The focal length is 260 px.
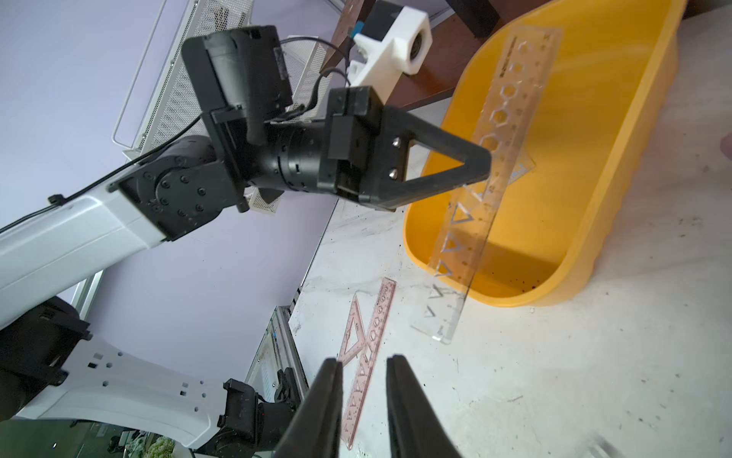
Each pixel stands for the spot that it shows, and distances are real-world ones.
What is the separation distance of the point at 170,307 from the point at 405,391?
0.739 m

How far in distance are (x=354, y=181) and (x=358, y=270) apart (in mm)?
291

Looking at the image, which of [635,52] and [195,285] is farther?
[195,285]

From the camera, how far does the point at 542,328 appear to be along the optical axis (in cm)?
20.8

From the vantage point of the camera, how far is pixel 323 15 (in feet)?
1.939

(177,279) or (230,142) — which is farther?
(177,279)

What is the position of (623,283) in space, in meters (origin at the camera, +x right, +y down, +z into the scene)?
(0.183, 0.039, 0.179)

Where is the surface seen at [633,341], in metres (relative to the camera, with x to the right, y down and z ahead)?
(0.177, 0.071, 0.166)

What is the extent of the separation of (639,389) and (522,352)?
67mm

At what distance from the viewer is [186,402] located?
34.8 centimetres

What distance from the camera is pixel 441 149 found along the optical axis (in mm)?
177

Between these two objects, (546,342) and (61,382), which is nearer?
(546,342)

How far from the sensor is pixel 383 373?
0.331 m

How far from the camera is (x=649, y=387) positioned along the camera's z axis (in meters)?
0.155

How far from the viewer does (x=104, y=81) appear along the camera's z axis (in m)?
0.464

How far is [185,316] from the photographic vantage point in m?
0.641

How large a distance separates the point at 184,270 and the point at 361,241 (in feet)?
1.464
